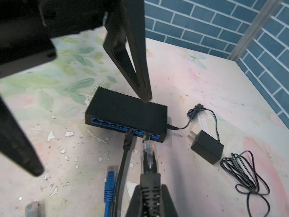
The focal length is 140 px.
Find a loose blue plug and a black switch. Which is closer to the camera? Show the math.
Loose blue plug: at (109, 182), depth ≈ 18.9 cm
Black switch: at (126, 113), depth ≈ 24.9 cm
Depths: 18.9 < 24.9
Closer to the camera: loose blue plug
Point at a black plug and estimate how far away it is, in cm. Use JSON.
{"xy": [127, 141], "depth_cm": 22.5}
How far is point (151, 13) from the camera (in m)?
0.525
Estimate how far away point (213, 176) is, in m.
0.249
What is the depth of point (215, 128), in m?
0.326
